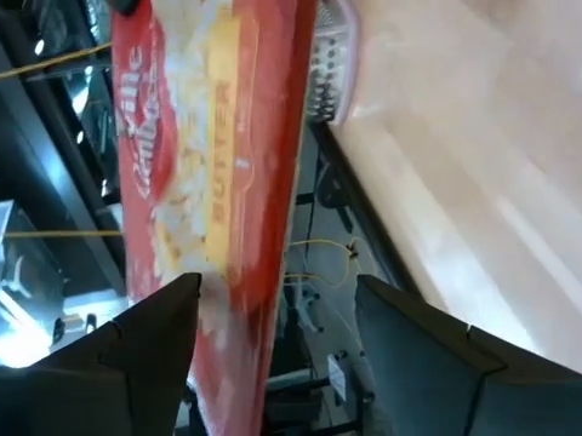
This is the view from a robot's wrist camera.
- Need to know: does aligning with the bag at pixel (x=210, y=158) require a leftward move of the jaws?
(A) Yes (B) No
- A
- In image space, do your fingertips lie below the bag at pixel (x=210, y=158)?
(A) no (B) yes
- B
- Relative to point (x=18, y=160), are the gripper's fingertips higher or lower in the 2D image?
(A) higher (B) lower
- B
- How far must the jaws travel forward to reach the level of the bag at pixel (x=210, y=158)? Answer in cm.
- 0.8 cm
